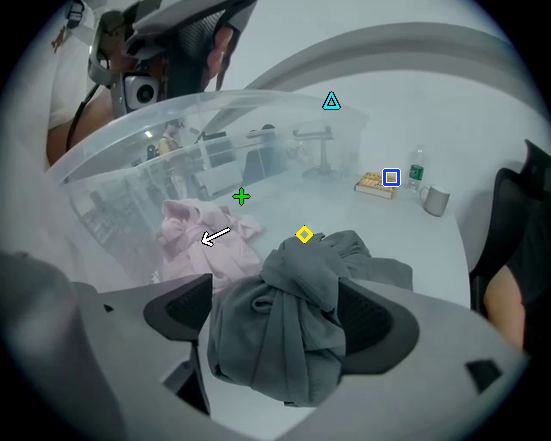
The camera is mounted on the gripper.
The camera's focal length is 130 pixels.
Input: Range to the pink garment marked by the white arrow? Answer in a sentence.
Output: Measured from the camera, the pink garment marked by the white arrow is 26.0 centimeters away.
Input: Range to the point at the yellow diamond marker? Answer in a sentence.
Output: The range from the camera to the point at the yellow diamond marker is 35.5 centimeters.
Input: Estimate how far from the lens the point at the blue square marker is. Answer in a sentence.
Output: The camera is separated from the point at the blue square marker by 52.6 centimeters.
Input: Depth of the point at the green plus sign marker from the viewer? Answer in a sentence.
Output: The distance from the camera to the point at the green plus sign marker is 57.3 centimeters.
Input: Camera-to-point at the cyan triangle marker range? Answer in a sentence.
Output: The distance from the camera to the point at the cyan triangle marker is 57.1 centimeters.
